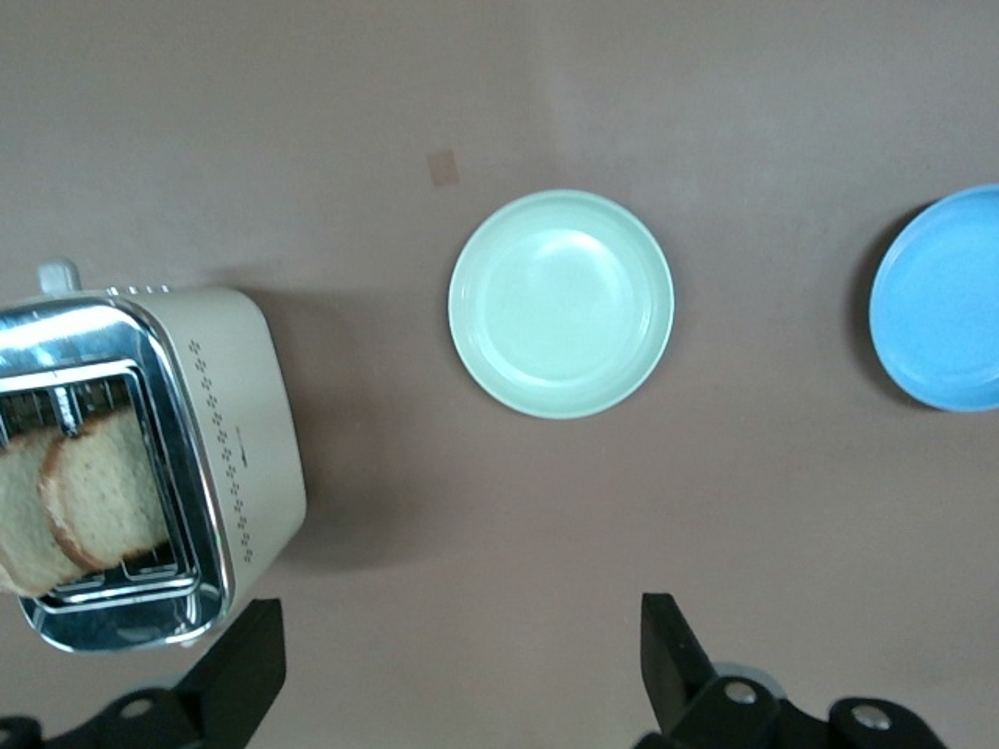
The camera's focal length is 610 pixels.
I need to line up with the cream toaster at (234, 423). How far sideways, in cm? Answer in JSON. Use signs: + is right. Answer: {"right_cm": -19.2}
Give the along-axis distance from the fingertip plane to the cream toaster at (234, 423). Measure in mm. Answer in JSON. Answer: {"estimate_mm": 288}
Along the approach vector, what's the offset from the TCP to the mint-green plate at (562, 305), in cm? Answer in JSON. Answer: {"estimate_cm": 39.6}
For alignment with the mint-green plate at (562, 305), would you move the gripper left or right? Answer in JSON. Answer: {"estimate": "right"}
